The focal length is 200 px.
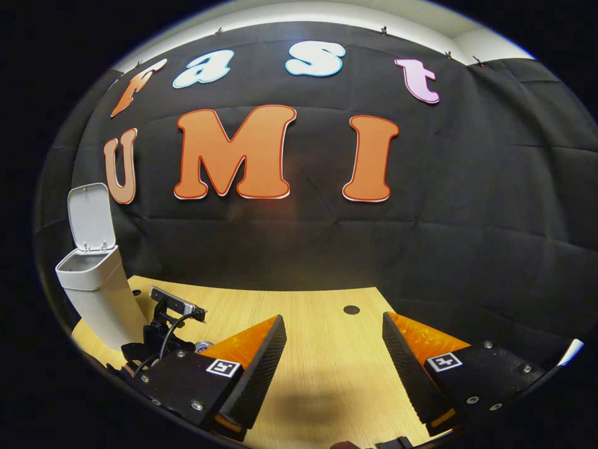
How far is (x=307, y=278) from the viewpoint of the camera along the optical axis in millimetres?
660

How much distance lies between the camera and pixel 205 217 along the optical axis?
56.7 cm

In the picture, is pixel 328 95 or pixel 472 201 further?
pixel 472 201

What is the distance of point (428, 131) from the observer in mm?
510

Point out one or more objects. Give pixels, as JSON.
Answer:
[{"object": "bin", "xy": [93, 284]}]

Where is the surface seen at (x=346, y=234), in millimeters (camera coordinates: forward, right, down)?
(608, 147, 36)

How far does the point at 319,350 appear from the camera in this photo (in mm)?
401

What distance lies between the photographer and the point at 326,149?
0.521 meters

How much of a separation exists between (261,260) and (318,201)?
0.277 metres

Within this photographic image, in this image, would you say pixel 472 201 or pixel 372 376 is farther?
pixel 472 201

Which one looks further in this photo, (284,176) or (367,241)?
(367,241)

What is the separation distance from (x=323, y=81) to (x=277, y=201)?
1.477 feet

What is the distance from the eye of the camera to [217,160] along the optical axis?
508mm

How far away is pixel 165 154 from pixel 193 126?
0.438ft

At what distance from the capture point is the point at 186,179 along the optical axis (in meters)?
0.521

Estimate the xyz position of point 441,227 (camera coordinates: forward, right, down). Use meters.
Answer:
(0.587, 0.516, 0.011)

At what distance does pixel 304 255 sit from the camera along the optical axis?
2.055 ft

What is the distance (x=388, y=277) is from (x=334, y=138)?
0.591 meters
